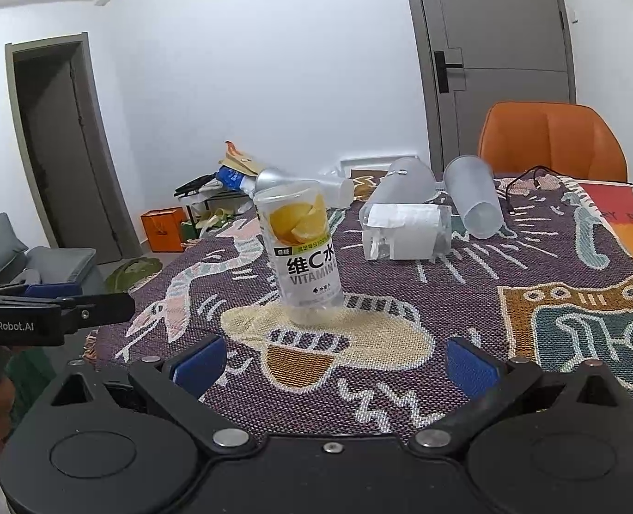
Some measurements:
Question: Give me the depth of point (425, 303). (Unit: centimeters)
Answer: Around 32.5 cm

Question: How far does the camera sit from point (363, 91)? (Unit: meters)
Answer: Around 1.764 m

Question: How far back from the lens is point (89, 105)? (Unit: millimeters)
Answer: Around 2134 mm

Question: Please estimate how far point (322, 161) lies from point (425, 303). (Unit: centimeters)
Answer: Around 182.7 cm

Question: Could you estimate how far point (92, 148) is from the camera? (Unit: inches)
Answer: Around 90.6 in

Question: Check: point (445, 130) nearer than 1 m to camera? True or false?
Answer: False

